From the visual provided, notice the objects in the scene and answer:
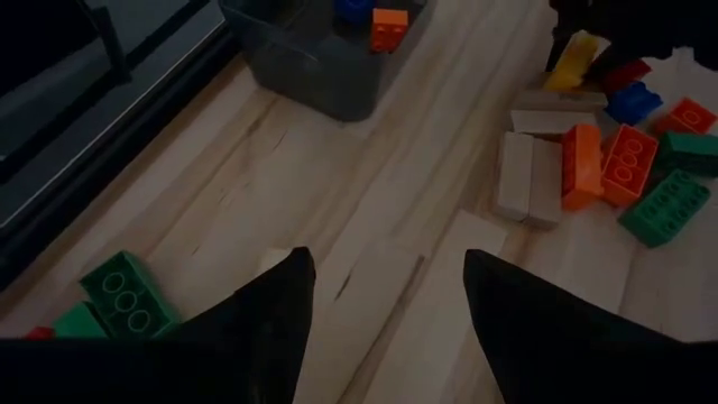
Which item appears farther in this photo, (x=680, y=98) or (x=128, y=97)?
(x=128, y=97)

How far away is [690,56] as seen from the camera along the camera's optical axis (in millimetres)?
380

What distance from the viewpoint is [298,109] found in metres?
0.328

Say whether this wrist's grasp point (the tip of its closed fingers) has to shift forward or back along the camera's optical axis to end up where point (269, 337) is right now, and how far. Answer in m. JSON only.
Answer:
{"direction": "back", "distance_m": 0.043}

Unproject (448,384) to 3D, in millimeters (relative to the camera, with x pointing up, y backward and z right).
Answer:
(-118, -239, 57)

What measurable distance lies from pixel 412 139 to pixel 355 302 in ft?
0.488

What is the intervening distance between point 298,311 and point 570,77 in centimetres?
34.8

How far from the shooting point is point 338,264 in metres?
0.270

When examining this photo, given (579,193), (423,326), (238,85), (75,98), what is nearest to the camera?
(423,326)

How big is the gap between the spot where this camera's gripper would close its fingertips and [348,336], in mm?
158

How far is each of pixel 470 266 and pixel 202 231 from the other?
0.231 metres

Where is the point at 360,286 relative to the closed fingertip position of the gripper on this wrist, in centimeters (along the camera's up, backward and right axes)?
(-4.0, -15.4, -1.1)

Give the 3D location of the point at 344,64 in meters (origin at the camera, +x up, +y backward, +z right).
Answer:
(0.100, -0.256, -0.012)

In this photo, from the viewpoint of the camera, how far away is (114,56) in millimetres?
1427

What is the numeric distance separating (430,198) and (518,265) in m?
0.085

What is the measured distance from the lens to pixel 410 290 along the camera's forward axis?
10.40 inches

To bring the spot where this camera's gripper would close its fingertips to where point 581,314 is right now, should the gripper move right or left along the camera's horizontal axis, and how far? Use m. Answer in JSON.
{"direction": "right", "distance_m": 0.030}

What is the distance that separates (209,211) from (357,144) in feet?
0.436

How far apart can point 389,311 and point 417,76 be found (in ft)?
0.732

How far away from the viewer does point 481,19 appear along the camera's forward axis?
1.276ft

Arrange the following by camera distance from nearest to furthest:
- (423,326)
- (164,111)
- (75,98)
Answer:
(423,326) → (164,111) → (75,98)

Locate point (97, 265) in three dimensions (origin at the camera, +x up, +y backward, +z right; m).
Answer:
(-0.043, -0.261, -0.192)

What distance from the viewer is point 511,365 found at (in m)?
0.080

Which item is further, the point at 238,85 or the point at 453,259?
the point at 238,85

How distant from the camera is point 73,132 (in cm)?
130.8

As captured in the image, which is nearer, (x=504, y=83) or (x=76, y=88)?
(x=504, y=83)

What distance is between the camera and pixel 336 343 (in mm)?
247
